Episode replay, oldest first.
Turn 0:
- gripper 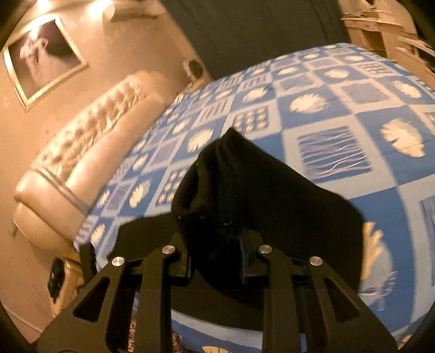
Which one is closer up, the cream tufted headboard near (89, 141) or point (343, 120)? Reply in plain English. For the cream tufted headboard near (89, 141) versus point (343, 120), closer to the camera is point (343, 120).
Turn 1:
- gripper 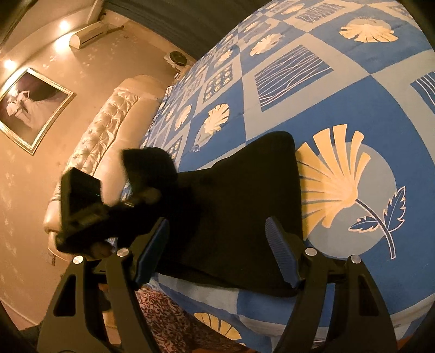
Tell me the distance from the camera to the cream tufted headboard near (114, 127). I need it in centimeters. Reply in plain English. The camera is separated from the cream tufted headboard near (114, 127) by 125.4 cm.
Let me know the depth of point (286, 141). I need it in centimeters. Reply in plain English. The z-distance from the camera to point (286, 141) is 15.9 cm.
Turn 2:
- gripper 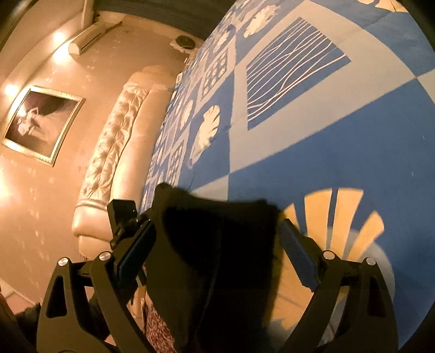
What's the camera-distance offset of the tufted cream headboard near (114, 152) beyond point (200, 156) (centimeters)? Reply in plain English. The tufted cream headboard near (114, 152) is more remote from the camera than point (200, 156) by 89.8 cm.
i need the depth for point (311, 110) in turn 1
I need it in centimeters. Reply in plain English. Along the camera's viewing axis, point (311, 110) in turn 1 is 18.0 cm out.
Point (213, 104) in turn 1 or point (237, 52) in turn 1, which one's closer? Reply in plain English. Out of point (237, 52) in turn 1 and point (213, 104) in turn 1, closest to the camera is point (213, 104) in turn 1.
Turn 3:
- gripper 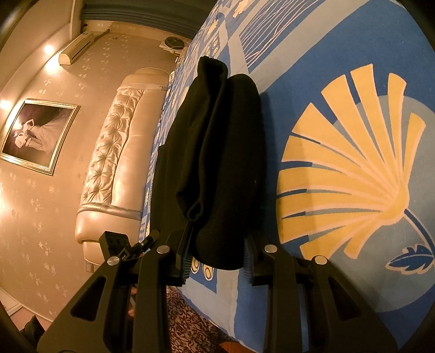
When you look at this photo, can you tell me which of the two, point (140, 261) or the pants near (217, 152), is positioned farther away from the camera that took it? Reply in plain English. Measured from the camera, the farther of point (140, 261) and the pants near (217, 152) is the pants near (217, 152).
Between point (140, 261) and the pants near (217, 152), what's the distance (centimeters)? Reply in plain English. As the crow flies, point (140, 261) to the pants near (217, 152) is 8.2 cm.
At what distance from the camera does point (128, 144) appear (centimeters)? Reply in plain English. The camera is separated from point (128, 144) by 124.1 cm.
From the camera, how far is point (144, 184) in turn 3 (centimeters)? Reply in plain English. From where the picture was taken, point (144, 184) in turn 3 is about 118.8 cm away.
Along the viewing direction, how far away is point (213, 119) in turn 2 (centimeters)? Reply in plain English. From the lens, point (213, 119) in turn 2 is about 30.6 cm away.
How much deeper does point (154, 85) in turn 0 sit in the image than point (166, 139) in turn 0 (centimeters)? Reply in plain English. Taking point (166, 139) in turn 0 as the reference, point (154, 85) in turn 0 is farther away by 57.1 cm.
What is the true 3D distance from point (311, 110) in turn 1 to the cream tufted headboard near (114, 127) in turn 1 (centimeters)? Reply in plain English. Straight-line distance, point (311, 110) in turn 1 to the cream tufted headboard near (114, 127) in turn 1: 155.1 cm.
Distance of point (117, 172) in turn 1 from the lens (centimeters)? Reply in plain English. Along the camera's viewing axis, point (117, 172) in turn 1 is 112.7 cm out.
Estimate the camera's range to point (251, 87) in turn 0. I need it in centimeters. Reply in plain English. The z-distance from the camera to point (251, 87) in turn 0 is 81.6 cm.
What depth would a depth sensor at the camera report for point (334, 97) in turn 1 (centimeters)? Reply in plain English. Along the camera's viewing axis, point (334, 97) in turn 1 is 15.5 cm out.
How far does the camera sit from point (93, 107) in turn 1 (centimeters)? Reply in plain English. Relative to the camera, point (93, 107) in turn 1 sits at a depth of 137.2 cm.
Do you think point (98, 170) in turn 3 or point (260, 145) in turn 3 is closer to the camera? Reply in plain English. Between point (98, 170) in turn 3 and point (260, 145) in turn 3, the one closer to the camera is point (260, 145) in turn 3.
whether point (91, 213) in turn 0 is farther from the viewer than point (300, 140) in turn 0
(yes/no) yes
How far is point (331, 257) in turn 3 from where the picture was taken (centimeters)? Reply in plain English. By my estimate, point (331, 257) in turn 3 is 6.7 cm from the camera.
